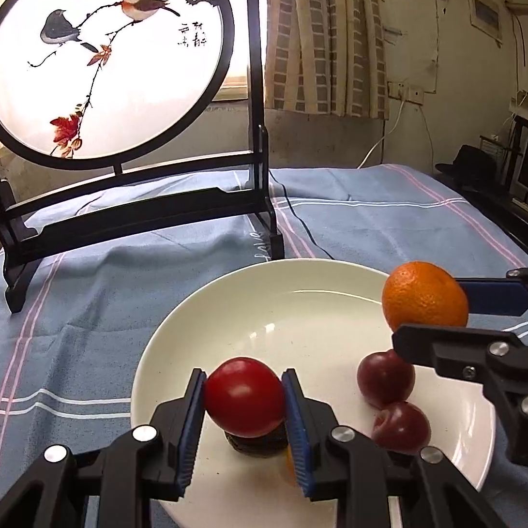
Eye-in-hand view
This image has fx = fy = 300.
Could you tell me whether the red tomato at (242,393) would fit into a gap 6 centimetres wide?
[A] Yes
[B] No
A
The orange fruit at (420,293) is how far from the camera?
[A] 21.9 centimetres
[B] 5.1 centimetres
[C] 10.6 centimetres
C
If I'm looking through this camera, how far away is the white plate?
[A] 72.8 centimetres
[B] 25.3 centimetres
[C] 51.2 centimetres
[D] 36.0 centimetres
B
